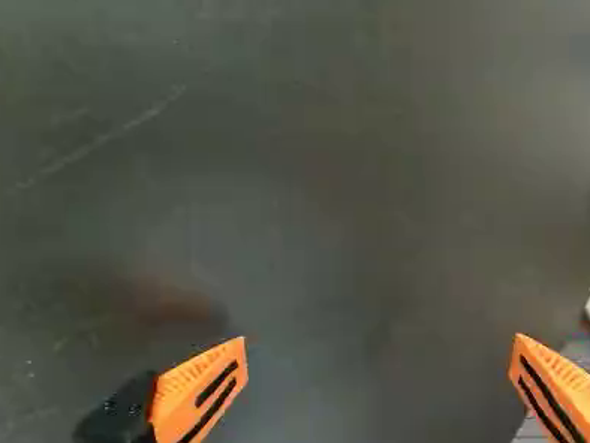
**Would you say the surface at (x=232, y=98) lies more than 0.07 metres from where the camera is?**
Yes.

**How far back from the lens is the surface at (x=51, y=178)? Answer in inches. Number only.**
5.4

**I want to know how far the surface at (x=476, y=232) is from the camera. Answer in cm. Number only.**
25.1

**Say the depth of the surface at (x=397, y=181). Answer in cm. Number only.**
19.7

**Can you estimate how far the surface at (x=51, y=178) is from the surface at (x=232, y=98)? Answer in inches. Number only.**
2.6

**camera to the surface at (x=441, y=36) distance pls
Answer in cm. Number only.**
16.7

